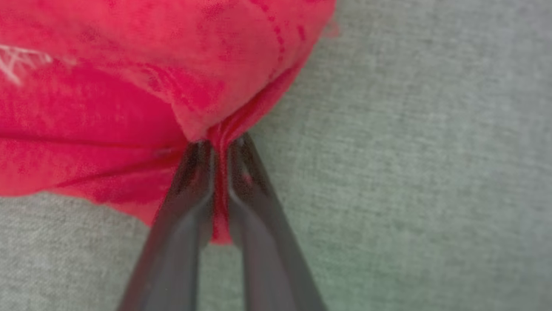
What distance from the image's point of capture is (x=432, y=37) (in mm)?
97

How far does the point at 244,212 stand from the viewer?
7.3 centimetres

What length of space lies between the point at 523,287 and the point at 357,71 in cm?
8.2

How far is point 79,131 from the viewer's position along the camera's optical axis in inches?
3.33

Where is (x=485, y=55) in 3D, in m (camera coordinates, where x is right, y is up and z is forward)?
(0.055, 0.027, 0.101)

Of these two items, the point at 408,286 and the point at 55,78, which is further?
the point at 408,286

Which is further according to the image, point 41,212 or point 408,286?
point 408,286

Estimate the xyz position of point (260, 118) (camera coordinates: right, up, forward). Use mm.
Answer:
(-4, 9, 91)

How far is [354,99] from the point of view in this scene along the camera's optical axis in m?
0.10

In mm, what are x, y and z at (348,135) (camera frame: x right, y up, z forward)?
(19, 6, 98)

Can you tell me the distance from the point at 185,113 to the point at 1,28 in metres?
0.05

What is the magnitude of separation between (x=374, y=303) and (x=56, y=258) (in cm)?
8.8

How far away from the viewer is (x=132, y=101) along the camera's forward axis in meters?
0.09

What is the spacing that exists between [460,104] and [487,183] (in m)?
0.02

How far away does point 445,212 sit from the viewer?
0.355 feet

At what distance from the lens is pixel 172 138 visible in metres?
0.09

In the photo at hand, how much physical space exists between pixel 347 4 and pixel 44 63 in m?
0.08

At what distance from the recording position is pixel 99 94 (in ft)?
0.27

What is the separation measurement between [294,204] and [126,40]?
5.9cm

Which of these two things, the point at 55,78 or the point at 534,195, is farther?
the point at 534,195

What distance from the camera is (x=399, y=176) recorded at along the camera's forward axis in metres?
0.10
